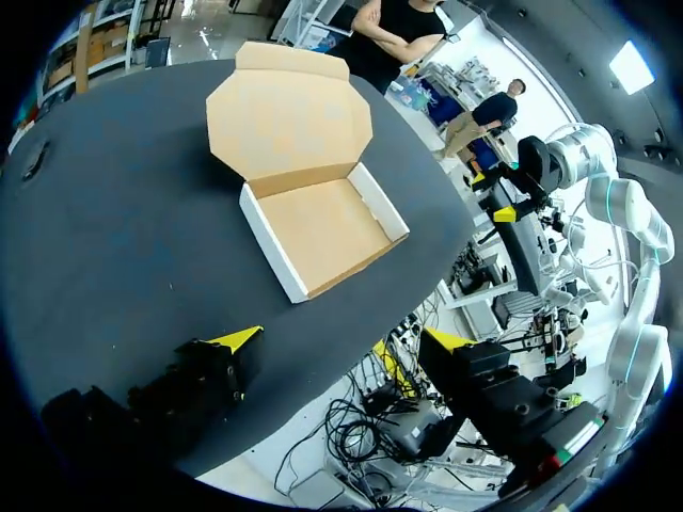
### depth from camera for the spot at x=486, y=265
Report lengths in cm.
Somewhere near 181.3 cm.

### How far from the camera would you say the spot at x=200, y=132 is? Report lengths in cm.
That's 25.3 cm.

### what is distance between the spot at x=200, y=132 and the spot at x=486, y=265
Report lengths in cm.
Straight line: 222.3 cm.

